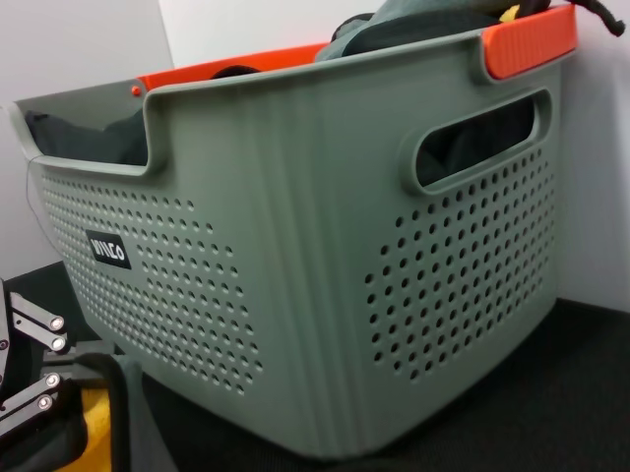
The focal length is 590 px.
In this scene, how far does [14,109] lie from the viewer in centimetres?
42.3

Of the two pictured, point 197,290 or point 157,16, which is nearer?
point 197,290

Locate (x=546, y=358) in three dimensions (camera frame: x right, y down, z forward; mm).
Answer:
(136, 73, 362)

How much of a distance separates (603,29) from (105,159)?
30.5cm

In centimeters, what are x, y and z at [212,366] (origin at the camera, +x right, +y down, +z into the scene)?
(-6.0, 7.1, 32.8)

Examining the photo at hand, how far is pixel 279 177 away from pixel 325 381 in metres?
0.100

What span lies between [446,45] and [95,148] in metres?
0.228

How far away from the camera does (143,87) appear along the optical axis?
1.769 ft

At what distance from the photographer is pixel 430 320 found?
29.9 cm

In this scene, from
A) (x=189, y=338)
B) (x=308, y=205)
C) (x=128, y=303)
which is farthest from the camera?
(x=128, y=303)

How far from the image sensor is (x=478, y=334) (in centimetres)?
33.6

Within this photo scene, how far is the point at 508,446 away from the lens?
29.6 centimetres

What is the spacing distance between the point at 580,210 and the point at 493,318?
121 millimetres

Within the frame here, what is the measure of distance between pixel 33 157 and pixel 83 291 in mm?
112

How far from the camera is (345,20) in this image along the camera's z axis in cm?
52.7

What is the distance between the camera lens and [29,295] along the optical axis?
609 millimetres

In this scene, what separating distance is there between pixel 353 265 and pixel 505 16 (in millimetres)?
164

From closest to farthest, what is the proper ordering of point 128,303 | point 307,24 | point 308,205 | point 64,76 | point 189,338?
1. point 308,205
2. point 189,338
3. point 128,303
4. point 307,24
5. point 64,76

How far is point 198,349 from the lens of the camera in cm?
33.0

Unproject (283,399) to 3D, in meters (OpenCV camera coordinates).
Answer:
(-0.018, 0.079, 0.291)

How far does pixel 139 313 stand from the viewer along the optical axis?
1.205 ft

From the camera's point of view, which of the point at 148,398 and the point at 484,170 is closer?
the point at 484,170
